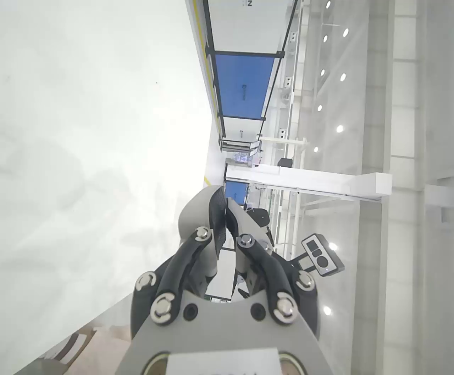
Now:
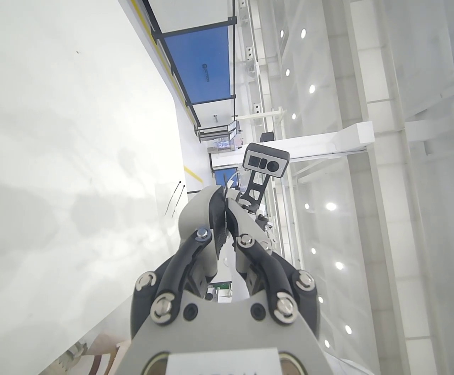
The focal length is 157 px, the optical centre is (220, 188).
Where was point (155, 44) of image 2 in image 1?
[205, 60]
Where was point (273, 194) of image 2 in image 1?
[278, 218]
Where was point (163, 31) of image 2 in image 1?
[216, 49]
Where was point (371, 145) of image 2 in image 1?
[386, 198]
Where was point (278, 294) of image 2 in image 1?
on the gripper
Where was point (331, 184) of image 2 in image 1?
[338, 225]
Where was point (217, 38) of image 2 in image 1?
[262, 66]
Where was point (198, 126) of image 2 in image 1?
[223, 137]
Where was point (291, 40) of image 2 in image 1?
[330, 80]
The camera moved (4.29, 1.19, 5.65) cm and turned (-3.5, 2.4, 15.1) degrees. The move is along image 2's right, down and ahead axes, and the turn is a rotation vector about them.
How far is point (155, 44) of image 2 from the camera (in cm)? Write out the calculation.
In image 1: (205, 60)
Lens distortion: small
Corrected for the turn = (205, 60) rotated by (3.5, -2.4, -15.1) degrees = (161, 52)
Shift in y = 52 − 44 = 8 px, too small to triangulate
Estimated depth ≈ 170.7 cm
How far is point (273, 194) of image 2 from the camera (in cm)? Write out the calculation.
In image 1: (278, 218)
Lens distortion: small
Corrected for the turn = (278, 218) rotated by (3.5, -2.4, -15.1) degrees = (275, 193)
Shift in x = 275 − 273 = 2 px, too small to triangulate
Estimated depth ≈ 463.8 cm
